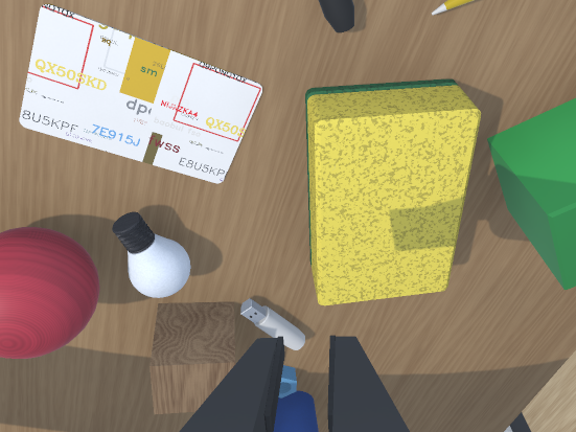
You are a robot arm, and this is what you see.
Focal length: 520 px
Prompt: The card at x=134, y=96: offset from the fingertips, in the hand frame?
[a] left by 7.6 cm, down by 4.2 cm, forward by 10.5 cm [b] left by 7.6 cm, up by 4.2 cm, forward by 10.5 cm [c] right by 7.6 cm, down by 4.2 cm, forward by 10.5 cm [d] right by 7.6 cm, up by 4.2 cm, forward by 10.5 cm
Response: [b]

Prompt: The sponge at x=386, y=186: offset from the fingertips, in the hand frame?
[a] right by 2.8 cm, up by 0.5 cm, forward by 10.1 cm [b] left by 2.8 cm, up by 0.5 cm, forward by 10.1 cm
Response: [a]

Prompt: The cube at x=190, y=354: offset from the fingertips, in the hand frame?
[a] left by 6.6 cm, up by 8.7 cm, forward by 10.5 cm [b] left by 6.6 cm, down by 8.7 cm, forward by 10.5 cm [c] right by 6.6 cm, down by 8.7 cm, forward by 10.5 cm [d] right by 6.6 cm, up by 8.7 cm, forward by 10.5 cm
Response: [b]

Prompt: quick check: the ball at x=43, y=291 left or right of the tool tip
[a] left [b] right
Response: [a]

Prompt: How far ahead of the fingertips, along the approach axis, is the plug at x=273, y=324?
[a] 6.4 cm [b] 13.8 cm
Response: [b]

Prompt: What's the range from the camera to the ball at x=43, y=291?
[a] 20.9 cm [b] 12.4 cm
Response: [a]

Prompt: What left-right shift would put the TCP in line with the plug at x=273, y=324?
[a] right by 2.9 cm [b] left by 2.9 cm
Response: [b]

